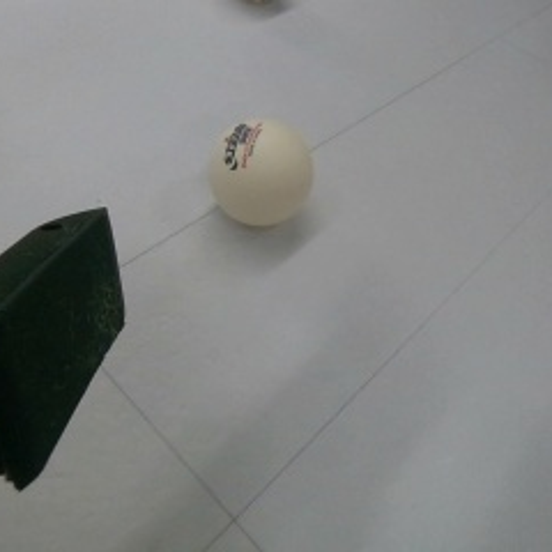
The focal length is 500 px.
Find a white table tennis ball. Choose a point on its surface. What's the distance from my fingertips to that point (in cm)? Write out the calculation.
Where the fingertips would meet: at (331, 253), depth ≈ 10.8 cm
White table tennis ball: at (261, 166), depth ≈ 17.2 cm
Ahead = object depth - fingertip depth = 17.2 - 10.8 = 6.4 cm
Right of the fingertips ≈ -2.2 cm
Down from the fingertips ≈ -3.3 cm
Total distance = √(ahead² + right² + down²) = √(6.4² + (-2.2)² + (-3.3)²) = 7.5 cm
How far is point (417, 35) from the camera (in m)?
0.309
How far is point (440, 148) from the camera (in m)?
0.243
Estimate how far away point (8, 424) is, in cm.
6.6
